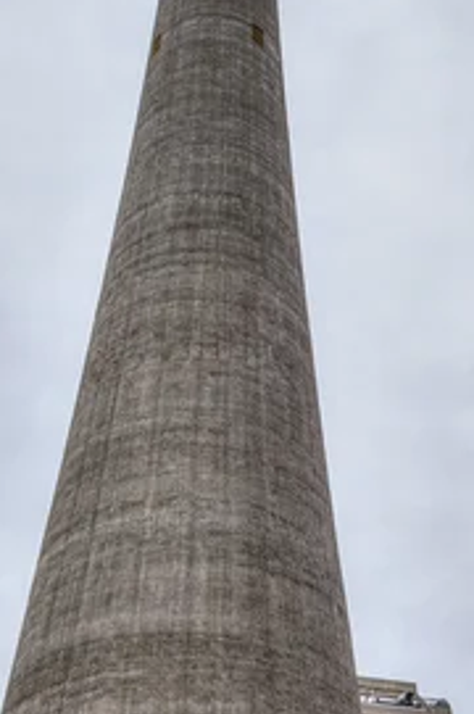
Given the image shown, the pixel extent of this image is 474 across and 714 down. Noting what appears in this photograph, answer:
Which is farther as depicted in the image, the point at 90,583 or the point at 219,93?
the point at 219,93

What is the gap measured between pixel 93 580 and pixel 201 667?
356 cm

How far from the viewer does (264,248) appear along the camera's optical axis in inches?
1395

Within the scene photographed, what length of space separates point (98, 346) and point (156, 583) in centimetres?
892

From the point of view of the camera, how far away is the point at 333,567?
99.5 feet

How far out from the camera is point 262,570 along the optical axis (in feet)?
92.2

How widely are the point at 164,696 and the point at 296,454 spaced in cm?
780

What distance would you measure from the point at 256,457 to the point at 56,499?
5.45 metres

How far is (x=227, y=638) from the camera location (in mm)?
26786

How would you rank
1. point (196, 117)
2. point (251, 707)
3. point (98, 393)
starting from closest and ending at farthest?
1. point (251, 707)
2. point (98, 393)
3. point (196, 117)

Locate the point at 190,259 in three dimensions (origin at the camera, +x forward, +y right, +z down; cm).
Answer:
(3429, -133, -283)

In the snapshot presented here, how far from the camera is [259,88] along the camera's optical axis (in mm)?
40222

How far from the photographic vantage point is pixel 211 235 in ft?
115

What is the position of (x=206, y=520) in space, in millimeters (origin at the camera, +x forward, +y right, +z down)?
(28519, -723, 3943)

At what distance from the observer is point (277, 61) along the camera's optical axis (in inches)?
1682

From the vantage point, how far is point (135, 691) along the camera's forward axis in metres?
26.0

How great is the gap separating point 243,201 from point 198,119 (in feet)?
13.0

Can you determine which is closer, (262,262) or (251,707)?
(251,707)

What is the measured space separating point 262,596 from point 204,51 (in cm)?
2084

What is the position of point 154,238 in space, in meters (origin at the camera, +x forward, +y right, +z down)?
(35.37, -2.47, -3.54)

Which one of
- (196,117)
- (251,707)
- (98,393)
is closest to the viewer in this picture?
(251,707)

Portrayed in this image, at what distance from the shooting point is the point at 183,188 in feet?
119

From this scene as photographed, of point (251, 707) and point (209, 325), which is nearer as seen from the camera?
point (251, 707)
